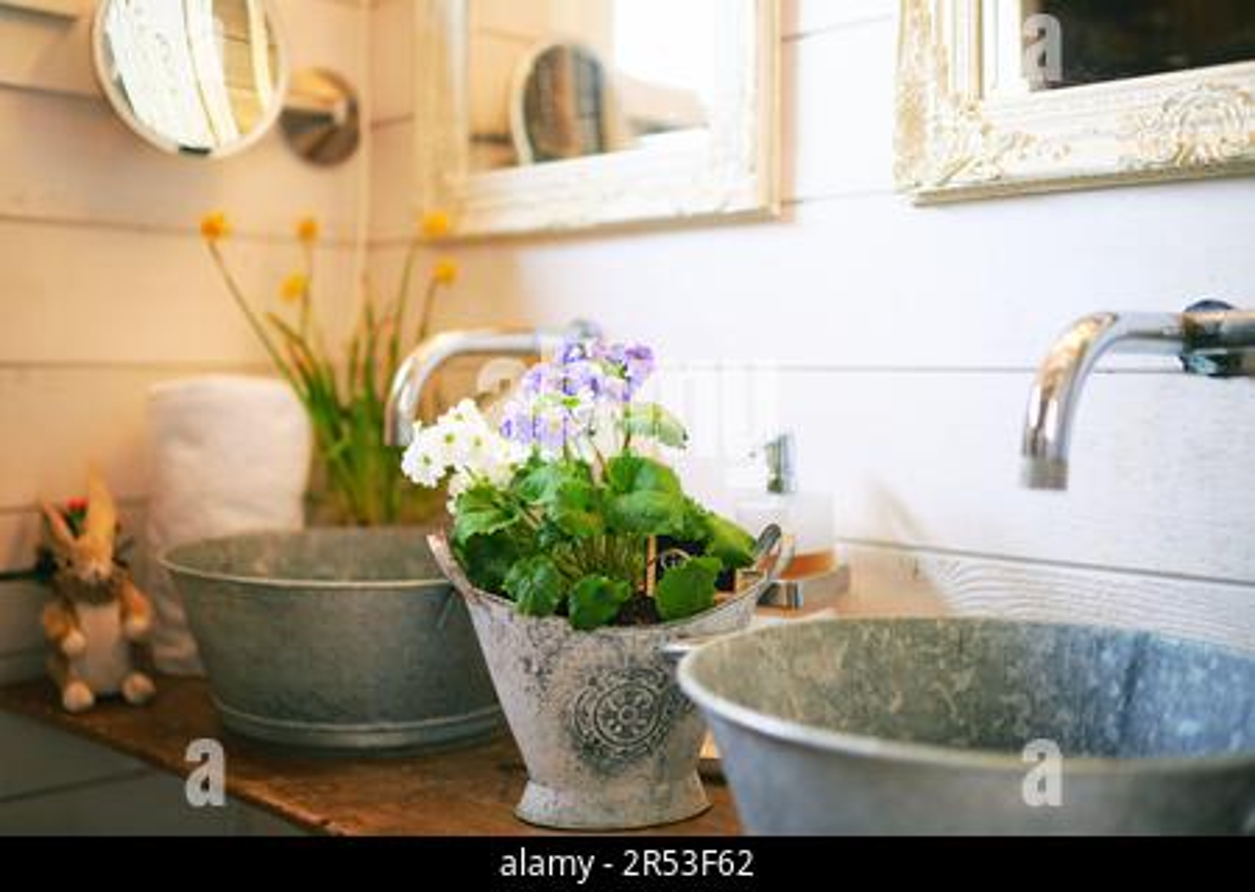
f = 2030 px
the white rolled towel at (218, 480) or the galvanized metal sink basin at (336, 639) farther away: The white rolled towel
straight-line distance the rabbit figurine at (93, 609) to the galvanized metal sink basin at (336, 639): 0.34 meters
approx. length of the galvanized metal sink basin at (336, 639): 0.29 meters
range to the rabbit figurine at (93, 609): 1.83 meters
